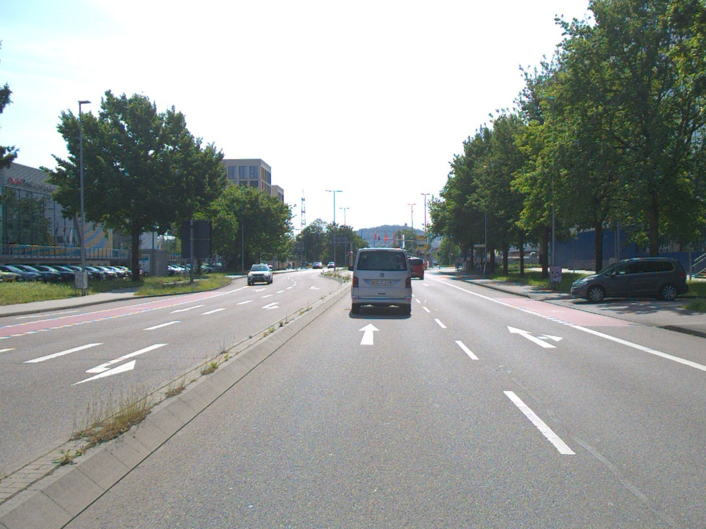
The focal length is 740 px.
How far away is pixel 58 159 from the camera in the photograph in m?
59.7

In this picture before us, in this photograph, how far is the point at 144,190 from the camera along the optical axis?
56.4 meters

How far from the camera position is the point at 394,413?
305 inches

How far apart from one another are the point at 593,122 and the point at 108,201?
1389 inches

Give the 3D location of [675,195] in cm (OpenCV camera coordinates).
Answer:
(1720, -348, 3871)

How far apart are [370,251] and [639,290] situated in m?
13.4

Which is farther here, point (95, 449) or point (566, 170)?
point (566, 170)

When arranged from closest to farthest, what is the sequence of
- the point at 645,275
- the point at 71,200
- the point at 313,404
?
the point at 313,404
the point at 645,275
the point at 71,200

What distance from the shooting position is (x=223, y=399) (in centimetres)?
839

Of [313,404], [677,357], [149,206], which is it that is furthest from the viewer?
[149,206]

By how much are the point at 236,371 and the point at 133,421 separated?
11.3ft

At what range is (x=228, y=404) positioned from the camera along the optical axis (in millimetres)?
8118

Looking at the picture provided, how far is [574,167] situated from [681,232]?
686cm

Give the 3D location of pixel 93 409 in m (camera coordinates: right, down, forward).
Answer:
(-2.76, 1.47, 8.05)

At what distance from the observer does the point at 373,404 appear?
822cm

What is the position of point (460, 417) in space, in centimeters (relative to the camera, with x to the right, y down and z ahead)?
(110, 148, 750)

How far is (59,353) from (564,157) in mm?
28592

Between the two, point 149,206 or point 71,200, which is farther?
point 71,200

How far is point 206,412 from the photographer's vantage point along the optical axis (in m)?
7.68

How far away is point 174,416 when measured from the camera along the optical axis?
692 centimetres

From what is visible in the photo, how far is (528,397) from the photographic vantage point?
8.62 metres

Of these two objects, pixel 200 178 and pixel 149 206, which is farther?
pixel 200 178

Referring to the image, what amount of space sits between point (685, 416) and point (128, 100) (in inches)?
2192
